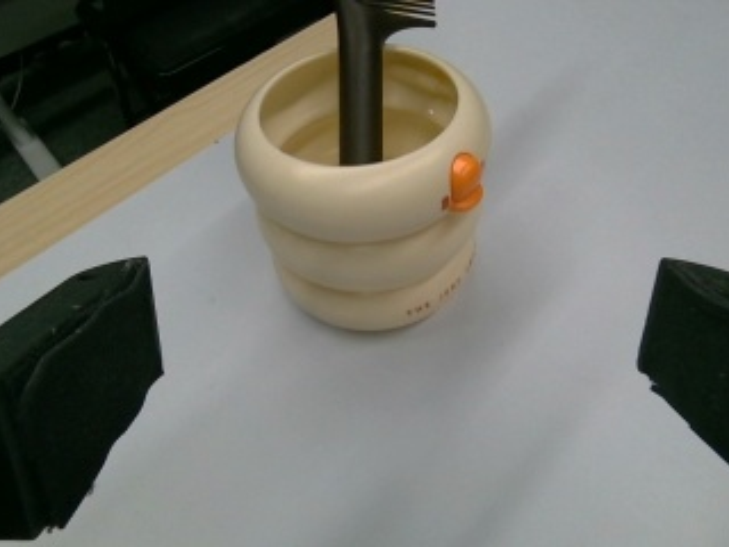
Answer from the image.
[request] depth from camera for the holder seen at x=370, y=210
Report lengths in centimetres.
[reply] About 17.5 cm.
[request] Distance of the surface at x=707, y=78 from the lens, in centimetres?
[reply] Depth: 34.0 cm.
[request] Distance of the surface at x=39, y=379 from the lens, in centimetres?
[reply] It's roughly 6.2 cm from the lens.
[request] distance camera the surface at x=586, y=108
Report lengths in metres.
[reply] About 0.331 m from the camera.
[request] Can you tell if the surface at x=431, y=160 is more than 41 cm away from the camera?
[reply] No.
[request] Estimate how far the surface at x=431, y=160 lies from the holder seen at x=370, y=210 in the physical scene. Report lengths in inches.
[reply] Approximately 1.1 in.
